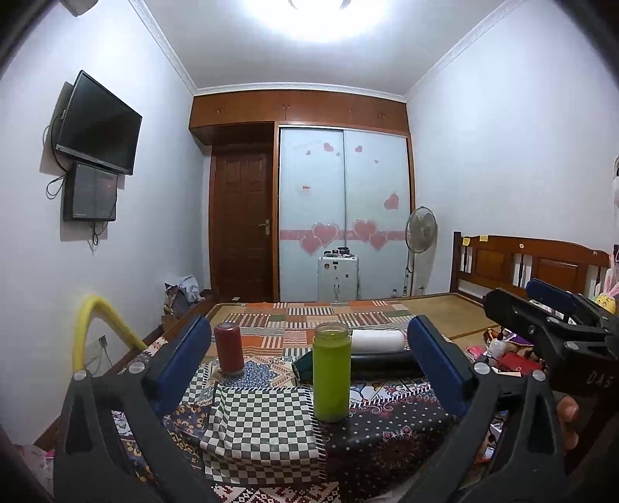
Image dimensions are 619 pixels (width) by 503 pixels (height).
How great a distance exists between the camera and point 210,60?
1.59 m

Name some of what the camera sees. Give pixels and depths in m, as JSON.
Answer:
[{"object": "dark teal cup", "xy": [304, 367], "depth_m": 0.452}, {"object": "checkered cloth", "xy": [259, 421], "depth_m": 0.326}, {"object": "red cup", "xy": [229, 348], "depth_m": 0.460}, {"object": "lime-green cup", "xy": [331, 372], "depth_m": 0.322}]

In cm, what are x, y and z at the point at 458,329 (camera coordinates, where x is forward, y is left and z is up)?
(104.2, -79.5, -42.9)

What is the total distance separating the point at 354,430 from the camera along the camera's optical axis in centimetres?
30.0

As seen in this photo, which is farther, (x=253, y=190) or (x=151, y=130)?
(x=253, y=190)

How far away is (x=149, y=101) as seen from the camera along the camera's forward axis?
127.8cm

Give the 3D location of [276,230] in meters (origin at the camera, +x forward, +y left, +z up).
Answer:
(2.383, 0.336, 0.191)

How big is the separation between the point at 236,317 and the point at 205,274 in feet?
6.05

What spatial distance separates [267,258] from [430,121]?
2469 mm

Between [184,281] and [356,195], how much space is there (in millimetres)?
1904

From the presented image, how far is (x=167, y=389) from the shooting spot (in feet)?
0.21

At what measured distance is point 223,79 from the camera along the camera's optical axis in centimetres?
196.8

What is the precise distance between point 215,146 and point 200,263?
156.9cm

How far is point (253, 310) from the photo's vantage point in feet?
4.78

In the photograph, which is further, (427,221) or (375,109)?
(375,109)

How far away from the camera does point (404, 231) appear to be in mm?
2478

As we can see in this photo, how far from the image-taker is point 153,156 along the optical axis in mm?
1531

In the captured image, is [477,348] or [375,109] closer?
[477,348]
